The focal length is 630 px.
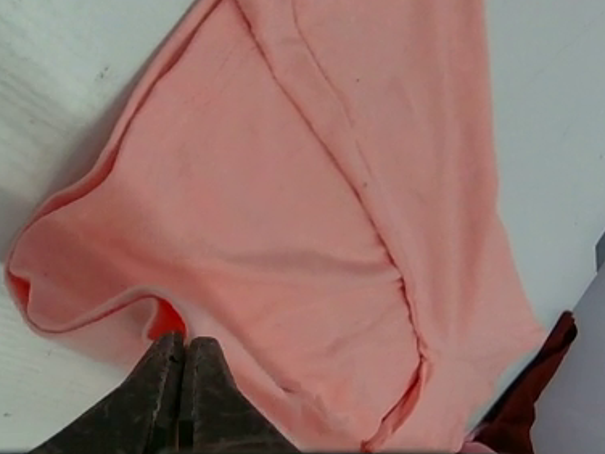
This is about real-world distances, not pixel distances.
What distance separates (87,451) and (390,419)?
49.5 centimetres

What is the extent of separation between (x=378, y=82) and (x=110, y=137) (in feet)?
0.49

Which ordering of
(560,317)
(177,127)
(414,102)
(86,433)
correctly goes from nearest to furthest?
1. (86,433)
2. (177,127)
3. (414,102)
4. (560,317)

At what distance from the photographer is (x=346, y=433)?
482 mm

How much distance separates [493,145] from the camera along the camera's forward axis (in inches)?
16.09

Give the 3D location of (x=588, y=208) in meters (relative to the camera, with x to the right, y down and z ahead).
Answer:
(0.297, -0.018, 0.712)

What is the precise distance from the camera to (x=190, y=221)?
25.2cm

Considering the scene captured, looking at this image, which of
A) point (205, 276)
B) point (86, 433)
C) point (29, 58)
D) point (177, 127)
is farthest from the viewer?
point (205, 276)

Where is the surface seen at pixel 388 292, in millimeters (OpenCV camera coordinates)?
(56, 43, 426)

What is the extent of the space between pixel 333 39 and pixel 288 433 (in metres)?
0.25

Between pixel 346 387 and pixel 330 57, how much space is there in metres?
0.25

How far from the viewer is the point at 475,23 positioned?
34.6 cm

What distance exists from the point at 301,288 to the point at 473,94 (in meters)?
0.15

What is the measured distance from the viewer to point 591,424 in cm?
91.7

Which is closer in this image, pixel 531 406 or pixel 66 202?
pixel 66 202

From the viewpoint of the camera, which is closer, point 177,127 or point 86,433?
point 86,433

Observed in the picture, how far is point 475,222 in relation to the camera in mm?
451

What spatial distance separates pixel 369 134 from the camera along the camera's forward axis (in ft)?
1.06

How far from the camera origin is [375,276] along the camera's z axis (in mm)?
398

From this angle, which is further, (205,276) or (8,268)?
(205,276)

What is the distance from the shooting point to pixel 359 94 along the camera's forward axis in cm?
30.3

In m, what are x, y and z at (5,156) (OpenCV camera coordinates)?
(-0.090, -0.022, 0.184)

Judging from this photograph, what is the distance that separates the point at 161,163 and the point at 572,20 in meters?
0.34
